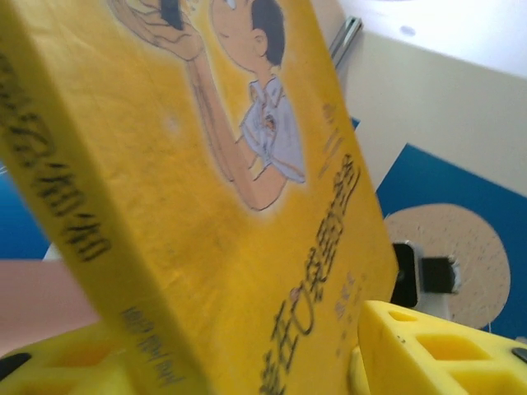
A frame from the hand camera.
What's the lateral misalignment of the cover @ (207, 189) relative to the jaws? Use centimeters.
left: 1.4 cm

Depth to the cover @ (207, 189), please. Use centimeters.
7.0 cm

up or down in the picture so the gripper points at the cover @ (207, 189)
up

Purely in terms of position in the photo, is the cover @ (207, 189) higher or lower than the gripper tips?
higher

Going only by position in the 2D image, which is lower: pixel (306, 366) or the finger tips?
pixel (306, 366)

